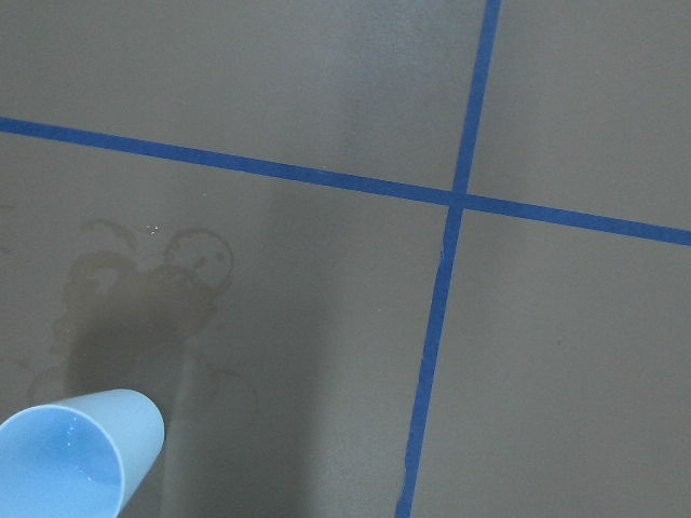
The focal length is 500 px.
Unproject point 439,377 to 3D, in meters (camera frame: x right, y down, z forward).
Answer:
(0.065, 0.082, 0.341)

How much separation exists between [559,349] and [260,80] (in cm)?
27.4

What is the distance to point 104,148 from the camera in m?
0.335

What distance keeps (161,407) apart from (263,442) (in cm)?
7.4

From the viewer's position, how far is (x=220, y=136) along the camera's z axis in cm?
33.6

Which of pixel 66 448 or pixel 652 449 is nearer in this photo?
pixel 66 448

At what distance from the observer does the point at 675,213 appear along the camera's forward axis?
34.2 cm

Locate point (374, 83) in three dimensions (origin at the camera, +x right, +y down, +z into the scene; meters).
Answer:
(0.019, -0.117, 0.337)

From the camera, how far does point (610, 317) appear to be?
342mm

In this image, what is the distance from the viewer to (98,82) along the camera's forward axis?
33.4 centimetres

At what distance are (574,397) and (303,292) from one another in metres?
0.200

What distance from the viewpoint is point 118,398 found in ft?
1.010

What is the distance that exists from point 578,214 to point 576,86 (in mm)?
87

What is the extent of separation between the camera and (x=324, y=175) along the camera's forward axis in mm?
337

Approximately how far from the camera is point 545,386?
1.124 ft

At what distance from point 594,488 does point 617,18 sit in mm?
324

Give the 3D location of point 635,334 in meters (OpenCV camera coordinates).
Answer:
(0.200, 0.053, 0.343)

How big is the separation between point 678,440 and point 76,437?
1.344 feet

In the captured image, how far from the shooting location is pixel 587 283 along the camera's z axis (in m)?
0.342
